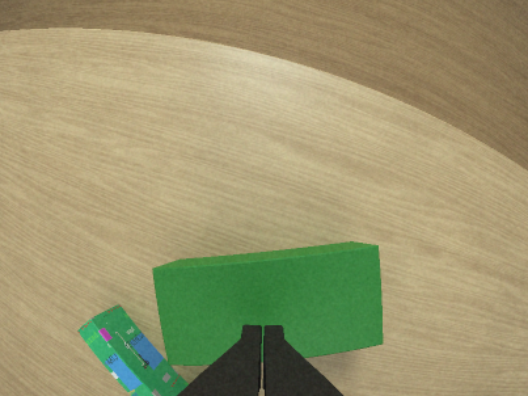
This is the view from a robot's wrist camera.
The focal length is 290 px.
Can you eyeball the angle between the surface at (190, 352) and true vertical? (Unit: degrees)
90
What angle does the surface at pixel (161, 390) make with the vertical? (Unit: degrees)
1
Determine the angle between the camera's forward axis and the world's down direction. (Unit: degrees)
6
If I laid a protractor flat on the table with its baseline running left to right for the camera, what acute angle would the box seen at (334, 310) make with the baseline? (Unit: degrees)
6
